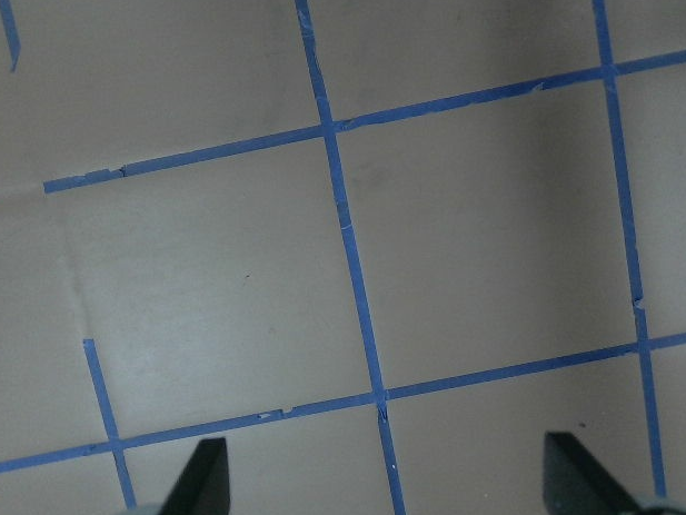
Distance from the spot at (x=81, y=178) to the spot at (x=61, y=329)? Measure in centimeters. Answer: 13.6 cm.
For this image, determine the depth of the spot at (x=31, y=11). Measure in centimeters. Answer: 43.0 cm.
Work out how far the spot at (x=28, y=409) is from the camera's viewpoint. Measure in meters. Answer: 0.471 m.
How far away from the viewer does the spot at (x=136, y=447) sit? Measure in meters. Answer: 0.474 m.
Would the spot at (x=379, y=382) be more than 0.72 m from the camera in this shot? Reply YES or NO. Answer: NO.
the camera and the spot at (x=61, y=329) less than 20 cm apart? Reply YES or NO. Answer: NO.
